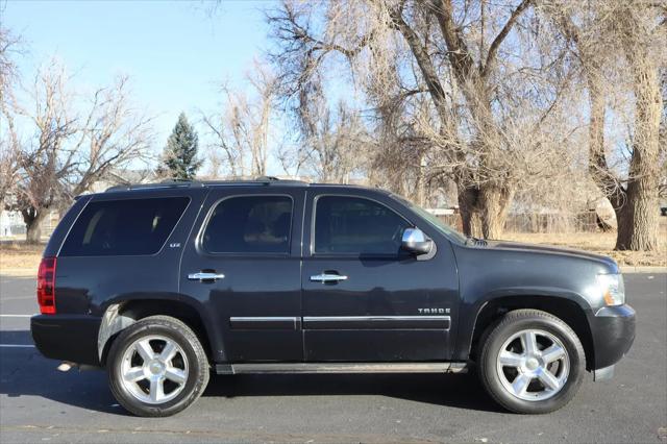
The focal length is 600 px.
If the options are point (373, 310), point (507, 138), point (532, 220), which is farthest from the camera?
point (532, 220)

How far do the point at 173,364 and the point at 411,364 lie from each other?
6.64ft

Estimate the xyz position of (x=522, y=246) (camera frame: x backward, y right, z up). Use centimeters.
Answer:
(-533, 167, -22)

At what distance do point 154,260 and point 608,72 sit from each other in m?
15.4

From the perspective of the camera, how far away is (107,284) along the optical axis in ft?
16.6

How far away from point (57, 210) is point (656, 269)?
2857cm

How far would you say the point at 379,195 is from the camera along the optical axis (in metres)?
5.25

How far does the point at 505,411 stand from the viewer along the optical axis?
4.99 m

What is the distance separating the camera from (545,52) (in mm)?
16656

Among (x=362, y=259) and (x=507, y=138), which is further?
(x=507, y=138)

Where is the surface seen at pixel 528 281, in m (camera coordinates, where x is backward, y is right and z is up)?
(-4.87, 1.58, -0.48)

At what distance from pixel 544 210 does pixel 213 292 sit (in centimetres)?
1827

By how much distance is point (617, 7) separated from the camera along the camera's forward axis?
16219 millimetres

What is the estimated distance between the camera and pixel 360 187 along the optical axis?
17.6ft

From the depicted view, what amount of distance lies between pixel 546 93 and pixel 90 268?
1474cm

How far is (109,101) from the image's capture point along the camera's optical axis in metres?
30.9

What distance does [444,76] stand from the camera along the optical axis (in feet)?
60.6

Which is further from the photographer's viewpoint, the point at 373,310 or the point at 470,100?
the point at 470,100

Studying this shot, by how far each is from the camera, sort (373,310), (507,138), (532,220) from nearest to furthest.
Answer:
(373,310) → (507,138) → (532,220)

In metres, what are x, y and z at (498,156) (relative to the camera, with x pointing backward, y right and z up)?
(-16.73, 4.59, 1.81)

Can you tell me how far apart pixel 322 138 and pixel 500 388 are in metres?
36.5

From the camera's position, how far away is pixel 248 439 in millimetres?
4480

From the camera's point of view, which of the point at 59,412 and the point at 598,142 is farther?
the point at 598,142
